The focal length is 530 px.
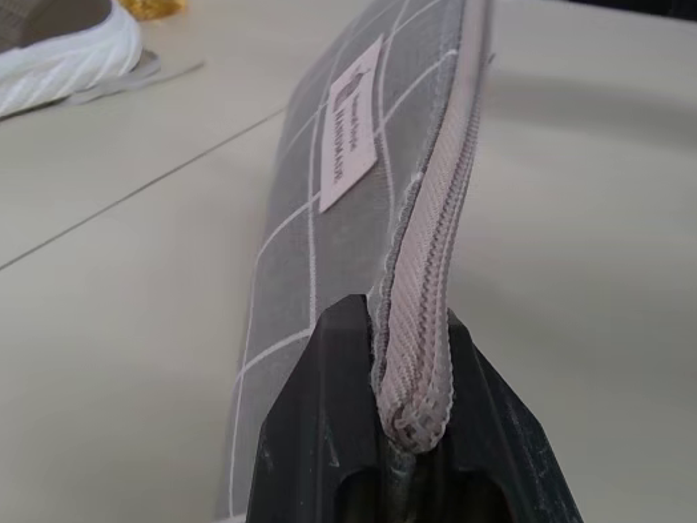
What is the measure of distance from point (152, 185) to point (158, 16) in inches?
12.71

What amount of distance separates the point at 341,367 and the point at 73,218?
0.238 m

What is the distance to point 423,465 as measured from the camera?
6.3 centimetres

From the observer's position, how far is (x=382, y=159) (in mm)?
119

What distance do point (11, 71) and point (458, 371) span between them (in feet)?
1.219

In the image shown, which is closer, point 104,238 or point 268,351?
point 268,351

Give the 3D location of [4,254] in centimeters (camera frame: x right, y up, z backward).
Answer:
(-16.0, 0.3, -23.7)

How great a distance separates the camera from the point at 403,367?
0.211ft

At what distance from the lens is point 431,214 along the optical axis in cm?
7.8

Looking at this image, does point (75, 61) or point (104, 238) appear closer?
point (104, 238)

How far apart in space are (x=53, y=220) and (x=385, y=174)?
212 mm

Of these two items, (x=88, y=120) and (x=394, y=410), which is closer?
(x=394, y=410)

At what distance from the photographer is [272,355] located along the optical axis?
0.133 m

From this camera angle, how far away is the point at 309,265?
130 mm

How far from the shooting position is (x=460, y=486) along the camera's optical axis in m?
0.058

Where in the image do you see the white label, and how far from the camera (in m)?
(353, 124), 0.141 m

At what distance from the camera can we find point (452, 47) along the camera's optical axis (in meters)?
0.110

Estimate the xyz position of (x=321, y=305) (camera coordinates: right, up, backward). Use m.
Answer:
(-0.006, -0.010, -0.118)
